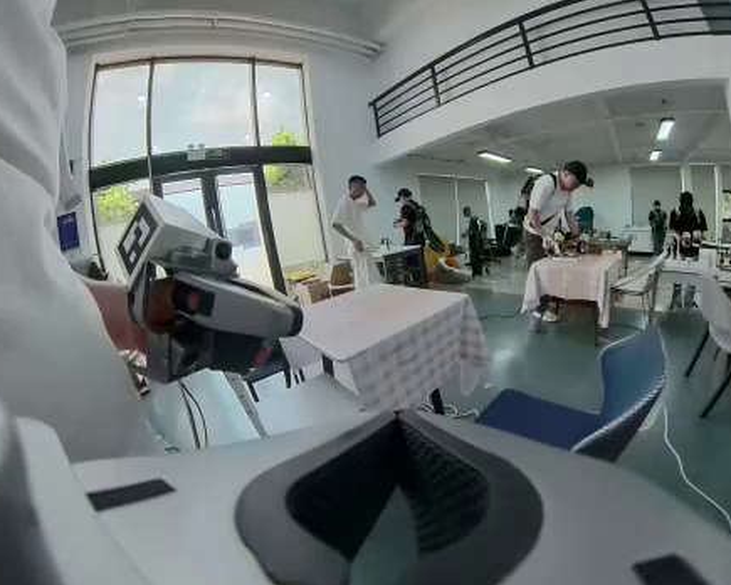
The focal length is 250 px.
Comparing how far point <585, 263> and point <424, 91> are from the camera, the farther is point <424, 91>.
Of point <200, 96> and point <535, 375>, the one with the larger depth is point <200, 96>.
The camera sees point <308, 148> at a depth of 4.36m.
The vector from point <417, 137> to point <308, 148> has a length of 2.01m.
Point <226, 197> is at a depth of 3.83m.
